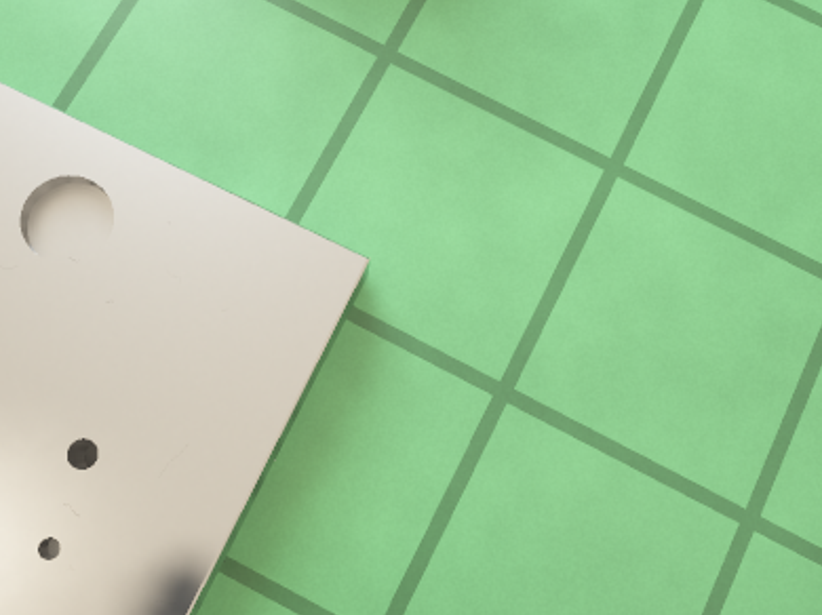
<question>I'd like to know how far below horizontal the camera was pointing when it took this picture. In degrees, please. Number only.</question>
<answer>76</answer>
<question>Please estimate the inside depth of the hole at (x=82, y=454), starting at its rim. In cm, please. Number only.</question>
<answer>1.1</answer>
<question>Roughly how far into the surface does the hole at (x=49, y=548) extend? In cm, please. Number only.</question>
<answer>0.5</answer>
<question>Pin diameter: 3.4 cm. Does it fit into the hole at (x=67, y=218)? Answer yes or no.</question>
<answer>No.</answer>
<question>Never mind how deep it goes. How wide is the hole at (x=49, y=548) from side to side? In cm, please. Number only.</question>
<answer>0.4</answer>
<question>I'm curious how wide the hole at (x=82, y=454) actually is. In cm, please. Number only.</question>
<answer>0.6</answer>
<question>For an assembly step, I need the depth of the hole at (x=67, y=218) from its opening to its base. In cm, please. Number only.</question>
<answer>0.4</answer>
